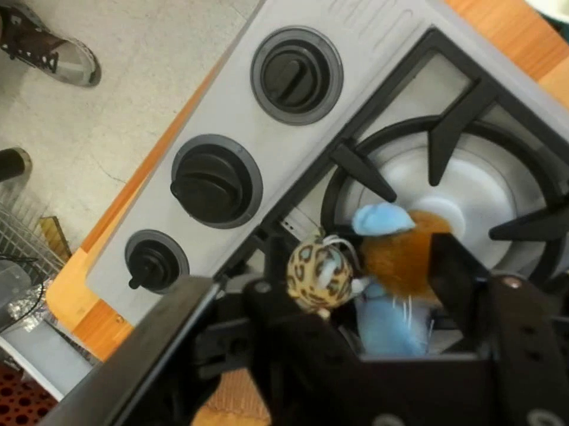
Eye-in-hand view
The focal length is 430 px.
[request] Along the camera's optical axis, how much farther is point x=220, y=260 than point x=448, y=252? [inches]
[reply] about 6.0 in
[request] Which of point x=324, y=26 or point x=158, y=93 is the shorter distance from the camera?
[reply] point x=324, y=26
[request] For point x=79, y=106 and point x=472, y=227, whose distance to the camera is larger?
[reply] point x=79, y=106
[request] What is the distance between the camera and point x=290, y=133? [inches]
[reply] about 9.5 in
